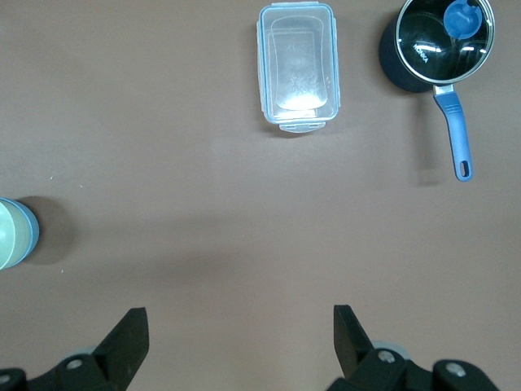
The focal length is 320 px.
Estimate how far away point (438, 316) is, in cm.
65.9
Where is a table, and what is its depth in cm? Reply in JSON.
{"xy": [240, 330], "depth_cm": 65.0}
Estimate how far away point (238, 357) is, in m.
0.655
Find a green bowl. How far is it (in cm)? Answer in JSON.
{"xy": [6, 232], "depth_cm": 54.2}
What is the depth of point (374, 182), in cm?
63.2
